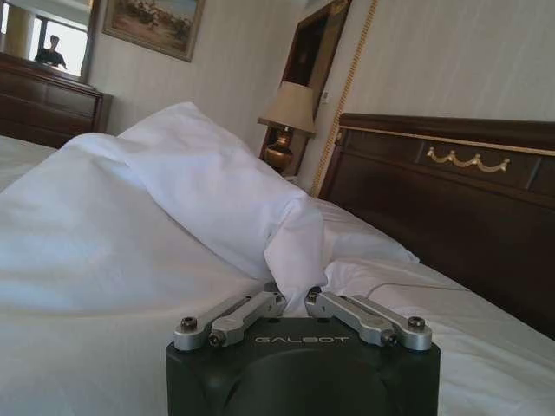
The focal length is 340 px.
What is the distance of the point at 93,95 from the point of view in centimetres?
267.6

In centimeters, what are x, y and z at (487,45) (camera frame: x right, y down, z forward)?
(76.8, -59.2, 120.5)

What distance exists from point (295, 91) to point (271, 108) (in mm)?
194

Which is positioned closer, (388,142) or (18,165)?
(18,165)

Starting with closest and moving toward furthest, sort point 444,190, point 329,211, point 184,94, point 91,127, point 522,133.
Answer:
1. point 522,133
2. point 444,190
3. point 329,211
4. point 91,127
5. point 184,94

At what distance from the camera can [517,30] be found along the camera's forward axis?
1113mm

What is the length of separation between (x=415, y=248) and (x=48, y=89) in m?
2.81

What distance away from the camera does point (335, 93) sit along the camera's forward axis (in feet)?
7.48

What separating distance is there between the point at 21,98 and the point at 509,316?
3.21m

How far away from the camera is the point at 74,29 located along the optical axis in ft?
9.42

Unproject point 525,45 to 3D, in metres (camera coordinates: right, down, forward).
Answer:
(0.803, -0.525, 1.072)

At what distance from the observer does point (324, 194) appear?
2006 millimetres

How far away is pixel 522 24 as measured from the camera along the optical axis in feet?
3.61

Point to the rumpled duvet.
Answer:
[208, 186]

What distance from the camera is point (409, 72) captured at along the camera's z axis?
158.5 centimetres

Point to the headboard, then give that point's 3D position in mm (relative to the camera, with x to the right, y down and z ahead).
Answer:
(451, 208), at (612, -7, 1162)

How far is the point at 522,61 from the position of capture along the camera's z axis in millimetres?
1070

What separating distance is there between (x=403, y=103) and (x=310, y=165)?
35.42 inches

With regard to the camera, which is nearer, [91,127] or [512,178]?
[512,178]
